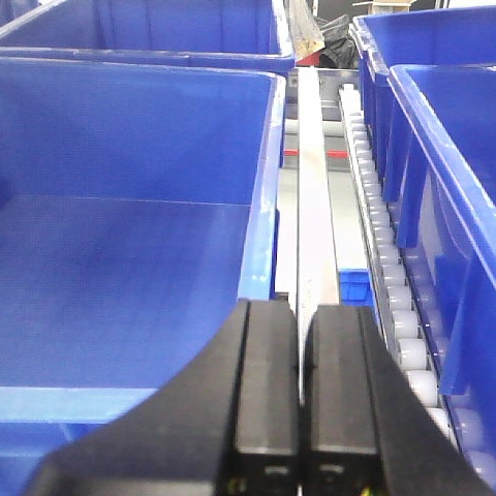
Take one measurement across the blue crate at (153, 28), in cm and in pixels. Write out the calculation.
Actual size ≈ 33.7 cm
Edge pixels: (21, 19), (290, 38)
Apparent size = √((290 - 21)² + (38 - 19)²) = 270 px
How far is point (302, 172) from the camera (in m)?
0.645
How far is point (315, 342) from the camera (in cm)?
10.0
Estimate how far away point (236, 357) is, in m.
0.093
